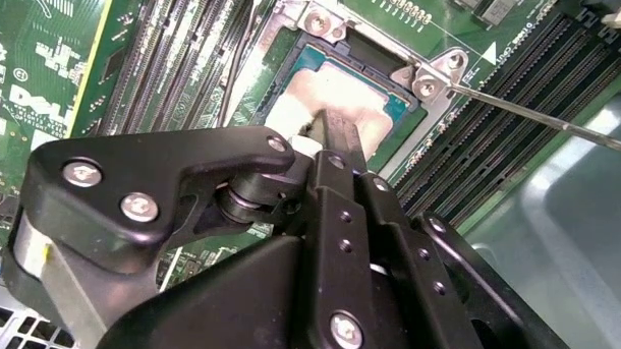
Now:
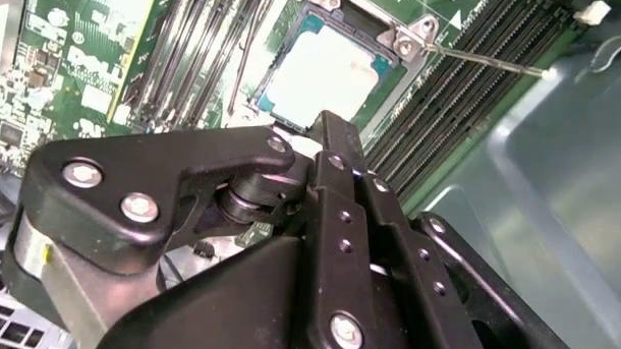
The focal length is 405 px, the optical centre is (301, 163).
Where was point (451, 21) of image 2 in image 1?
[484, 55]
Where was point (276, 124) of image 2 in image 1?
hidden
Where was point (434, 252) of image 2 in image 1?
on the gripper
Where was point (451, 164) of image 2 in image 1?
[477, 219]
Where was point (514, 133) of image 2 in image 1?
[555, 183]
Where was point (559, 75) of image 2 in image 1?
[617, 118]
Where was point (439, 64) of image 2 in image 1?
[466, 106]
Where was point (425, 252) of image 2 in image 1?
on the gripper
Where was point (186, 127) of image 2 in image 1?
hidden
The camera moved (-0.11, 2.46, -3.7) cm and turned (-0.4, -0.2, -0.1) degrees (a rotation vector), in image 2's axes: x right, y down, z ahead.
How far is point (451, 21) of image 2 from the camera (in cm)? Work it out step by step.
Same point in image 1: (484, 55)
Lens distortion: small
With the camera's turn undone = (484, 55) rotated by (0.4, 0.2, 0.1) degrees = (486, 52)
Disparity in x = 486 − 451 = 35 px
Pixels from centre = 486 − 301 = 185 px
Depth = (focal length × move right − pixels from centre × move ahead) ÷ disparity = (405 × (-0.11) − 185 × (-3.7)) ÷ 35 = (-44.55 − (-684.5)) ÷ 35 = 639.95 ÷ 35 = 18.3 cm
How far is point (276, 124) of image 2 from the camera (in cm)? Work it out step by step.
Same point in image 1: hidden, so can't triangulate
Depth by eye ≈ 21.0 cm
